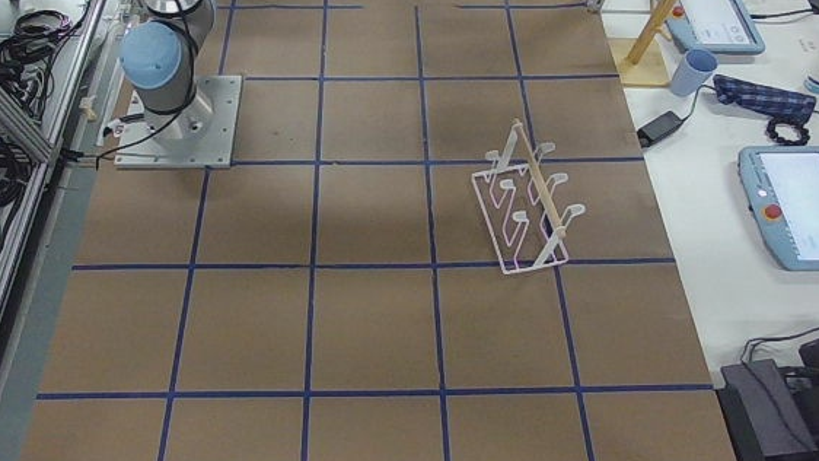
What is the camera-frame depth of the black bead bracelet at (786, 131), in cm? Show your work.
Real size ≈ 9.6 cm
Edge pixels: (765, 131), (806, 131)
Apparent size = 806 - 765 = 41 px
Focal length ≈ 540 px
Depth = focal length · real size / apparent size = 540 · 9.6 / 41 = 126.4 cm
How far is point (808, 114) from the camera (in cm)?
130.8
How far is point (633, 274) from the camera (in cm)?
105.1
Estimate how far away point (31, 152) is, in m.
1.929
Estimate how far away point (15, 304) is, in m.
1.854
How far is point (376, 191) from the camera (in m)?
1.147
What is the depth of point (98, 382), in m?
0.955
